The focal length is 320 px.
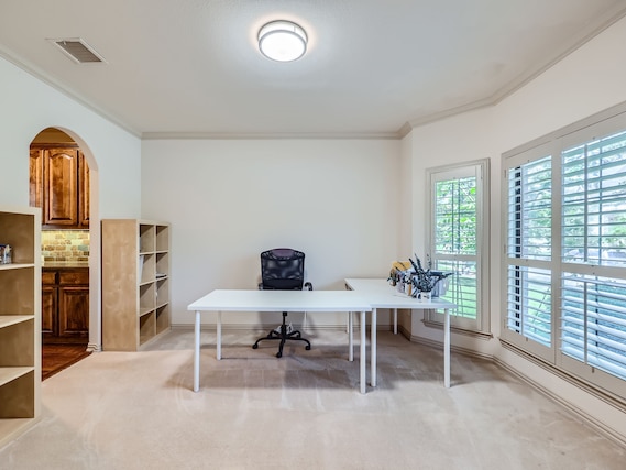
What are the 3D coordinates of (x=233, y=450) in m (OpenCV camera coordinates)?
(-0.48, 1.30, 1.90)

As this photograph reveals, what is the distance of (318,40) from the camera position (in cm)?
231

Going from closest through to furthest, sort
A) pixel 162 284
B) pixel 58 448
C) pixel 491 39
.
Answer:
pixel 58 448 → pixel 491 39 → pixel 162 284

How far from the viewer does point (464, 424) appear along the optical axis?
223 centimetres

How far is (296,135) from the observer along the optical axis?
4373 mm

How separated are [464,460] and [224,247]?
345cm

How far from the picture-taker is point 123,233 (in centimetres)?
348

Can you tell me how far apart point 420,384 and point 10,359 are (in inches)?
123

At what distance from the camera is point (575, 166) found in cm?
239

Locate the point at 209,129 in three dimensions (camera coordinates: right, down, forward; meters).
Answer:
(-1.38, -1.40, 4.19)

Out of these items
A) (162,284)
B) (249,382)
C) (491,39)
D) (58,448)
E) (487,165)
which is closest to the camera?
(58,448)

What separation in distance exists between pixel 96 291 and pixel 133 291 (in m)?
0.40

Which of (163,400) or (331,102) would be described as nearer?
(163,400)

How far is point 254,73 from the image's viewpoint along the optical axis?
2.76m

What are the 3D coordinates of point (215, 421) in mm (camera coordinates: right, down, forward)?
(-685, 1292, 2194)

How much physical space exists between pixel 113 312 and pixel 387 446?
309 cm

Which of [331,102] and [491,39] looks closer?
[491,39]

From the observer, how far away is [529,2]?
199 cm

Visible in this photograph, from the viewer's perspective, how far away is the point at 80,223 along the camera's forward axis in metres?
3.92

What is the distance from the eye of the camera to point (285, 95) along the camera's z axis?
10.5ft

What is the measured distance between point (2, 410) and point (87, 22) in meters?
2.69

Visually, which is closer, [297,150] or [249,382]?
[249,382]

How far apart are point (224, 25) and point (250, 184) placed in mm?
2401
